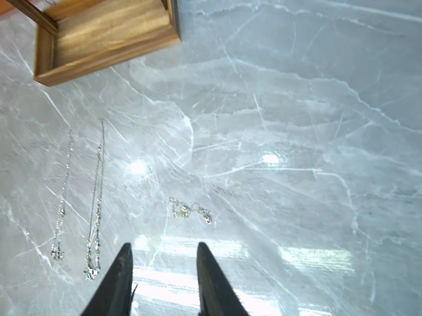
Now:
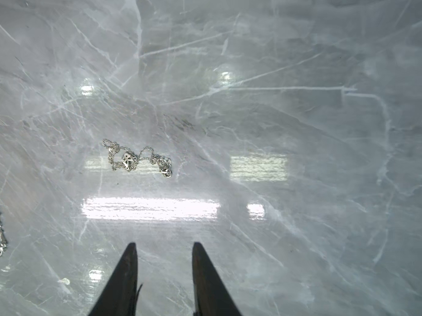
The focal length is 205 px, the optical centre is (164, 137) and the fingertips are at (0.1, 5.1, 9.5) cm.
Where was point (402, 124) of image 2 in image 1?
[358, 192]
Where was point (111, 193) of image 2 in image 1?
[172, 233]
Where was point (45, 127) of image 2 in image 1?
[136, 189]
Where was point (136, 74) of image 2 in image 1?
[190, 160]
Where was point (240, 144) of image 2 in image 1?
[254, 203]
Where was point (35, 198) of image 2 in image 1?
[123, 235]
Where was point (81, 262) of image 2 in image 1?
[148, 288]
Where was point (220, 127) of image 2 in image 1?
[240, 191]
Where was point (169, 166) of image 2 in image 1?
[209, 216]
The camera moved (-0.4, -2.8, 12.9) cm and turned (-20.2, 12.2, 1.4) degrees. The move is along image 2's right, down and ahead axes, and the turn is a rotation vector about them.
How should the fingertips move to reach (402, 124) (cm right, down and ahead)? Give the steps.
In image 1: (358, 192)
Lens distortion: small
Corrected for the turn = (358, 192) rotated by (20.2, -12.2, -1.4) degrees = (285, 112)
Disparity in x = 285 - 402 = -117 px
Pixels from centre = 285 - 164 = 121 px
Depth = (focal length · move right - pixels from centre · move ahead) / disparity = (205 · (-0.4) - 121 · 12.9) / (-117) = (-82 - 1560.9) / (-117) = -1642.9 / (-117) = 14.0 cm
Right of the camera = (x - centre x) · depth / focal length = (402 - 164) · 14.0 / 205 = 16.3 cm
Down from the camera = (y - centre y) · depth / focal length = (124 - 137) · 14.0 / 205 = -0.9 cm
From the fingertips = (right, down, depth) - fingertips = (16.3, -0.9, 14.0) - (0.1, 5.1, 9.5) = (16.2, -6.0, 4.5) cm
Would closing now pinch that exact spot? no
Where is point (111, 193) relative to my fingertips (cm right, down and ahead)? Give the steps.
In image 1: (172, 233)
Lens distortion: small, but non-square pixels can throw off triangulation
Depth ≈ 19.1 cm
Right of the camera ≈ -5.0 cm
Down from the camera ≈ 4.9 cm
From the fingertips = (right, down, depth) - fingertips = (-5.0, 4.9, 19.1) - (0.1, 5.1, 9.5) = (-5.1, -0.2, 9.6) cm
Would closing now pinch that exact spot? no
